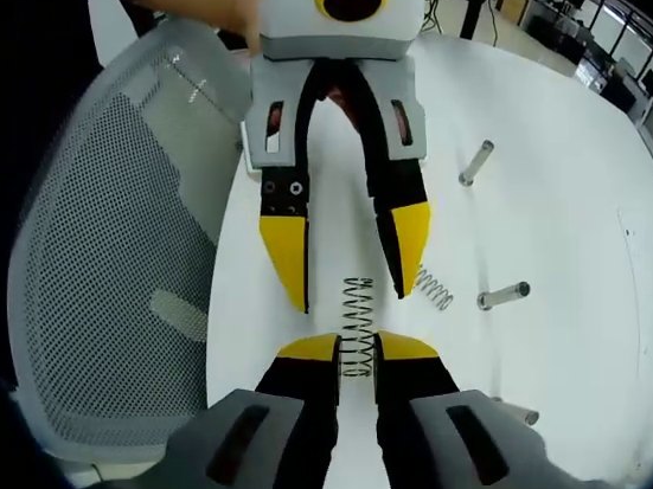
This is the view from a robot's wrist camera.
### Work out how far point <326, 169> is from the camera's viewpoint.
9.3 in

### Please report the distance between the lens and the pin near <501, 295>.
5.9 in

### Point <487, 251> is how far from the camera?
7.7 in

### If I drew a straight line from the pin near <501, 295> to point <321, 242>, how long would it be?
6.0 in

### Point <358, 237> — depth?
8.3 in

### point <411, 134> or point <173, 211> nearer to camera
Point <411, 134>

### how far point <411, 134> from point <358, 237>
4.4 in

### So how far away from us is point <321, 242> in this picture?
8.3 in

